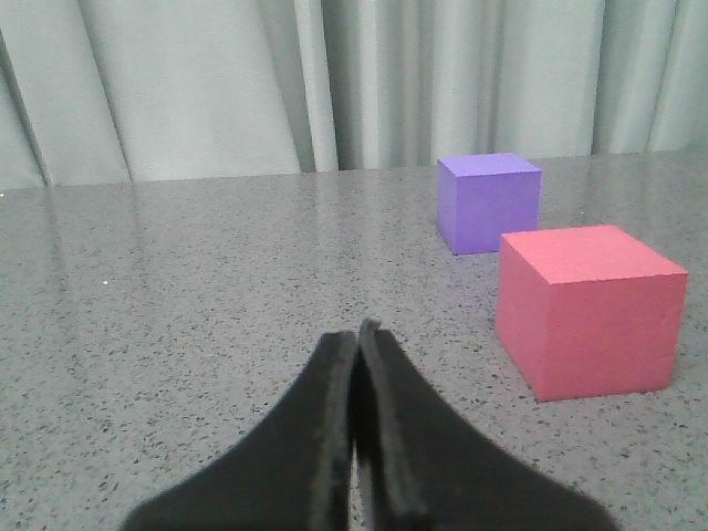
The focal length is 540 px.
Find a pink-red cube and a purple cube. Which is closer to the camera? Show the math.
Pink-red cube: pixel (591, 301), depth ≈ 22.5 cm
Purple cube: pixel (488, 193), depth ≈ 38.1 cm
Comparison: 22.5 < 38.1
Answer: pink-red cube
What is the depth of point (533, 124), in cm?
65.9
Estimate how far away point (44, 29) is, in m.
0.561
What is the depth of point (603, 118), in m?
0.666
